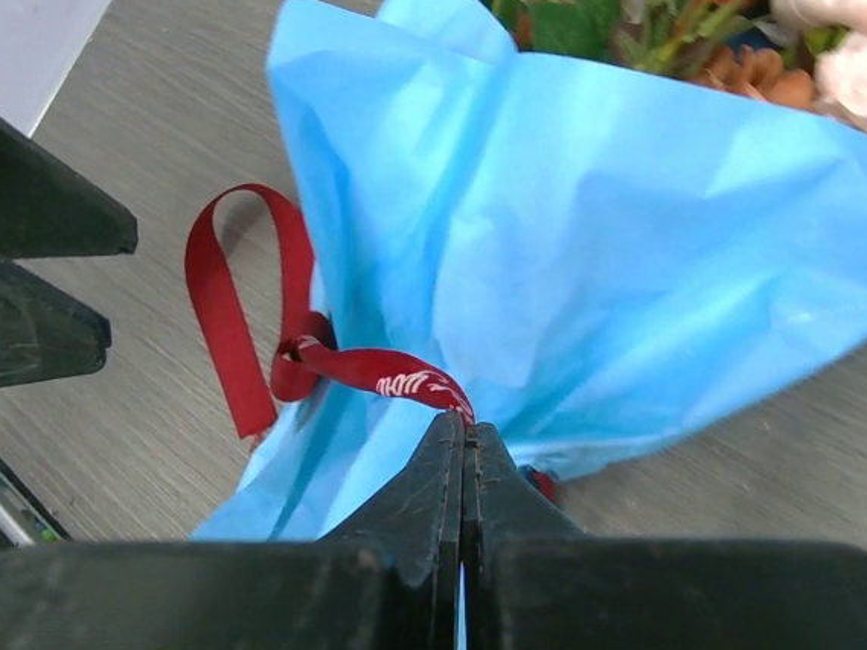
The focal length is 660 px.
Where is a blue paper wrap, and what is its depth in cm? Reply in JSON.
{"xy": [628, 239], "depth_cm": 21.5}
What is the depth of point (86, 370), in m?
0.14
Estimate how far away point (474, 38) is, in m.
0.26
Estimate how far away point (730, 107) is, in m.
0.20
